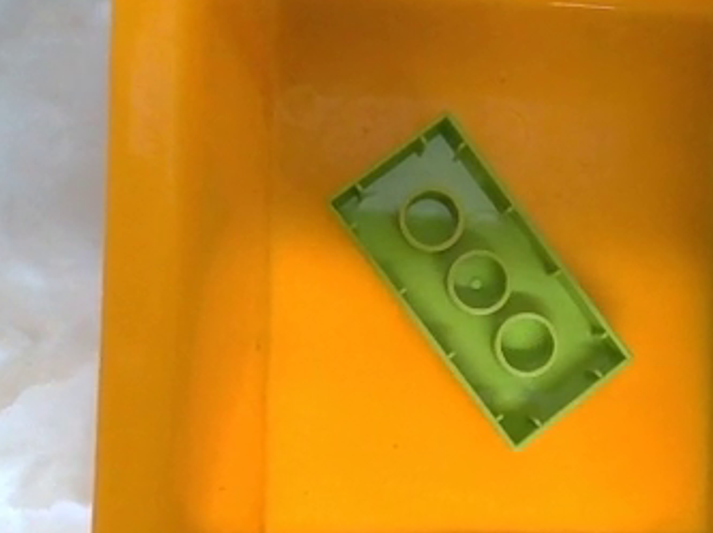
please estimate depth for the surface at (643, 322)
(in cm) Tell me briefly.
Close to 18.1 centimetres.
please estimate depth for the surface at (566, 397)
(in cm) Tell me briefly.
Close to 17.0 centimetres.
please estimate depth for the surface at (688, 386)
(in cm) Tell me briefly.
Close to 18.0 centimetres.
please estimate depth for the surface at (656, 157)
(in cm) Tell me briefly.
Close to 18.3 centimetres.
please estimate depth for the surface at (238, 504)
(in cm) Tell me briefly.
Close to 15.2 centimetres.
please estimate depth for the surface at (442, 268)
(in cm) Tell me briefly.
Close to 17.3 centimetres.
Could you estimate how far the surface at (613, 298) is from the camera? (in cm) Tell me briefly.
Its depth is about 18.1 centimetres.
